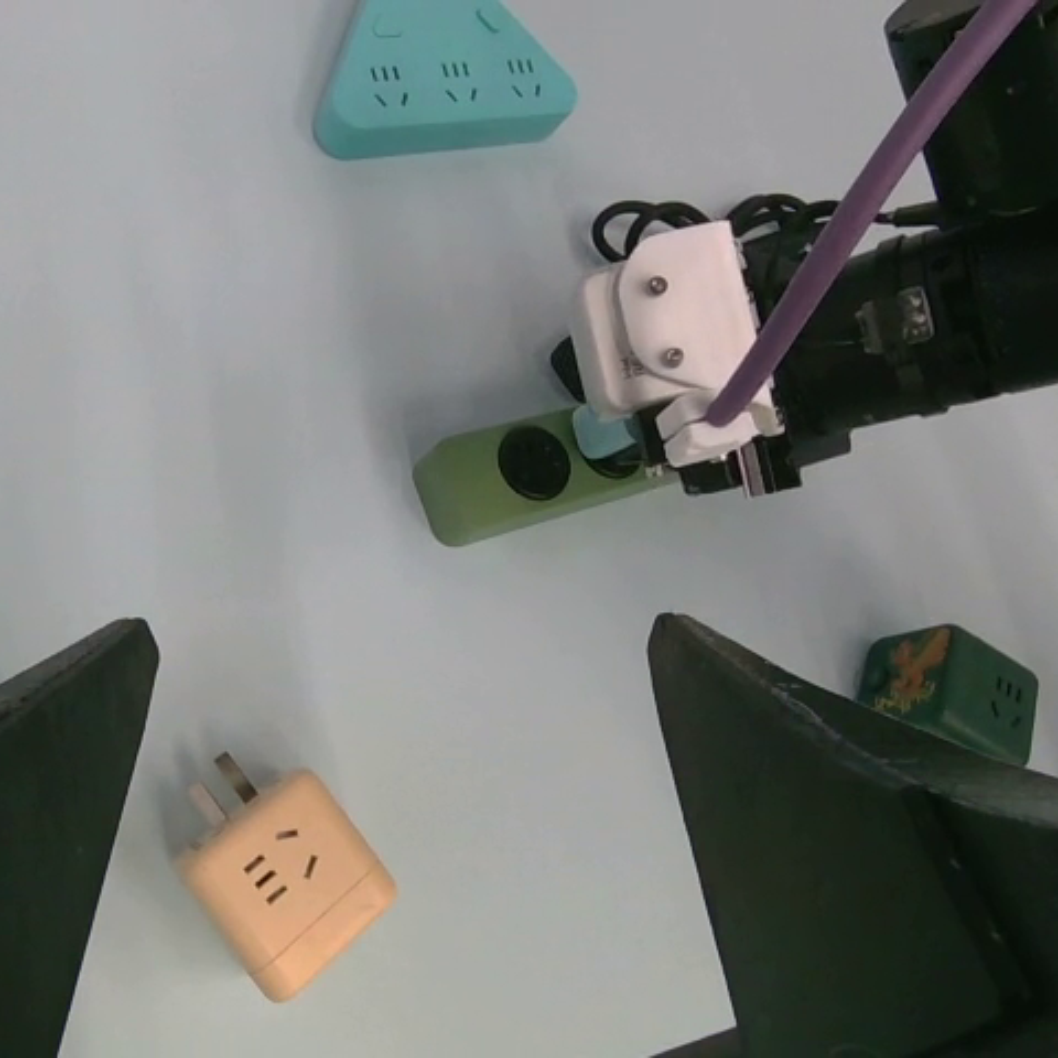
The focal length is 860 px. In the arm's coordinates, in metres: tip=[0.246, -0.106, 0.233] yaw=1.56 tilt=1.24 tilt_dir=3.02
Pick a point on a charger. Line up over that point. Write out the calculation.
Charger: at (292, 882)
Where the gripper would land: (238, 756)
Error right in the picture ≈ 0.015 m
Error up in the picture ≈ -0.047 m
Picture right, in the arm's axes = (cos(yaw), sin(yaw)) = (cos(1.56), sin(1.56)) = (0.011, 1.000)
Picture up, in the arm's axes = (-sin(yaw), cos(yaw)) = (-1.000, 0.011)
Move = error right × picture right + error up × picture up = 0.015 × (0.011, 1.000) + (-0.047) × (-1.000, 0.011) = (0.047, 0.014) m
Goal = tip + move = (0.246, -0.106) + (0.047, 0.014) = (0.293, -0.092) m
Distance to move = √(0.047² + 0.014²) = 0.049 m
Already lined up (within 0.02 m)? 0.049 ≥ 0.02, so no
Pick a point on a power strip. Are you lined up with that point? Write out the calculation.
Power strip: at (437, 76)
Where the gripper would land: (238, 756)
Error right in the picture ≈ 0.078 m
Error up in the picture ≈ 0.350 m
Picture right, in the arm's axes = (cos(yaw), sin(yaw)) = (cos(1.56), sin(1.56)) = (0.011, 1.000)
Picture up, in the arm's axes = (-sin(yaw), cos(yaw)) = (-1.000, 0.011)
Move = error right × picture right + error up × picture up = 0.078 × (0.011, 1.000) + 0.350 × (-1.000, 0.011) = (-0.349, 0.082) m
Goal = tip + move = (0.246, -0.106) + (-0.349, 0.082) = (-0.103, -0.024) m
Distance to move = √((-0.349)² + 0.082²) = 0.359 m
Lined up (within 0.02 m)? 0.359 ≥ 0.02, so no
